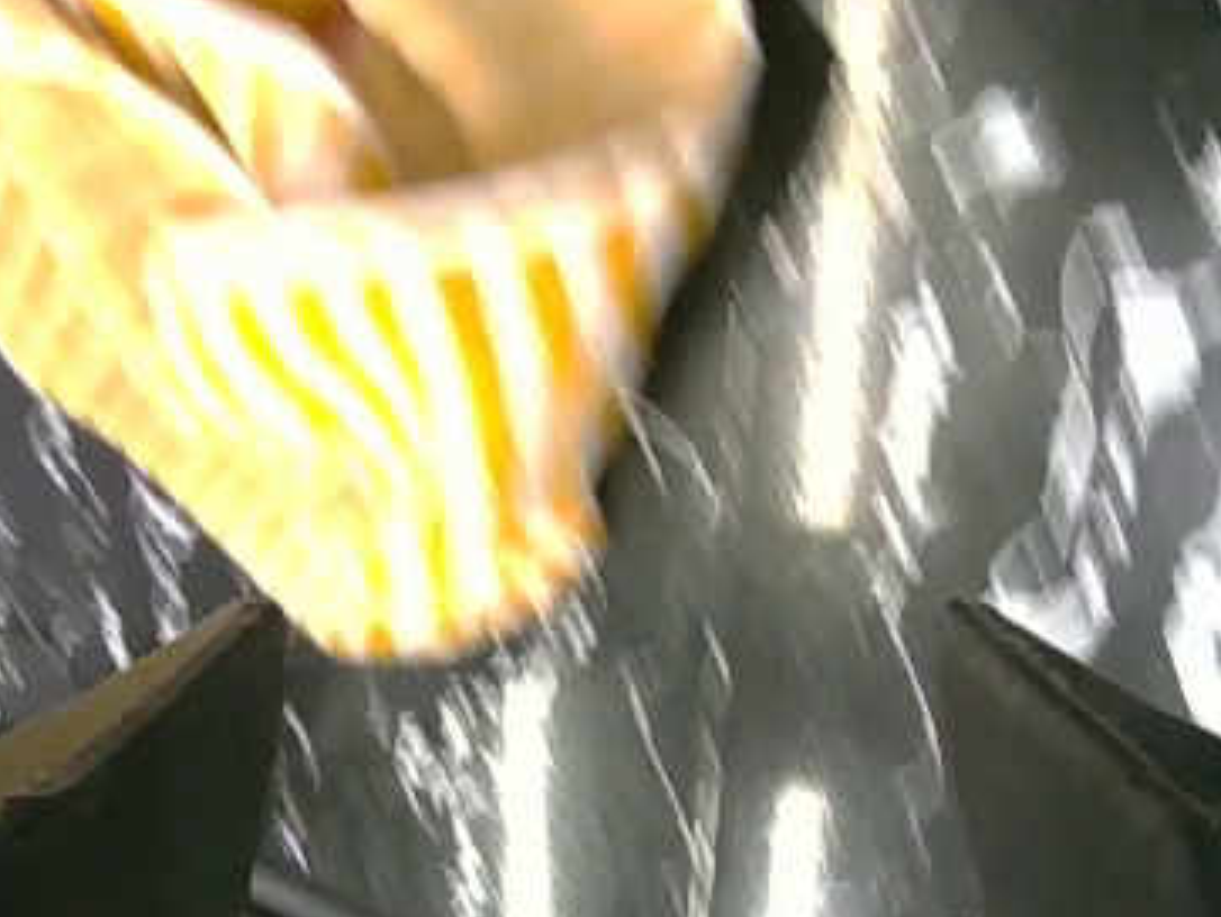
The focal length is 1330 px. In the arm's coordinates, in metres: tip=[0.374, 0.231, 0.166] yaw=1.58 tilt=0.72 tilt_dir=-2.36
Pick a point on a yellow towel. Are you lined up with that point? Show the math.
Yellow towel: at (295, 79)
Going straight down, the gripper lands at: (1003, 313)
Offset right in the picture ≈ -0.138 m
Offset up in the picture ≈ 0.045 m
Picture right, in the arm's axes = (cos(yaw), sin(yaw)) = (cos(1.58), sin(1.58)) = (-0.009, 1.000)
Picture up, in the arm's axes = (-sin(yaw), cos(yaw)) = (-1.000, -0.009)
Move = offset right × picture right + offset up × picture up = -0.138 × (-0.009, 1.000) + 0.045 × (-1.000, -0.009) = (-0.044, -0.138) m
Target = tip + move = (0.374, 0.231) + (-0.044, -0.138) = (0.330, 0.093) m
Length of the move = √((-0.044)² + (-0.138)²) = 0.145 m
Lined up (within 0.02 m)? 0.145 ≥ 0.02, so no
